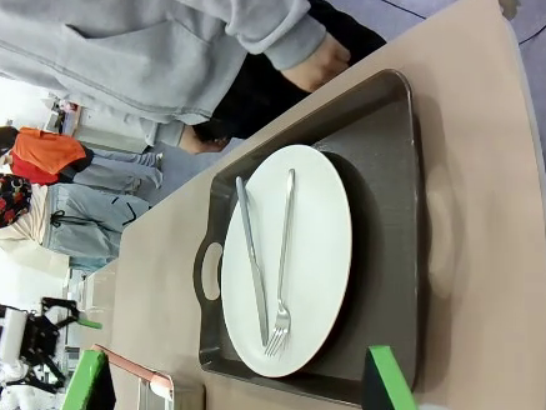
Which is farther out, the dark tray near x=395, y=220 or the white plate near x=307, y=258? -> white plate
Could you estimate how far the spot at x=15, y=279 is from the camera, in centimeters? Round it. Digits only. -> 368
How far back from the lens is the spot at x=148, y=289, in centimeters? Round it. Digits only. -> 97
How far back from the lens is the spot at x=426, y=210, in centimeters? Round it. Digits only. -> 37
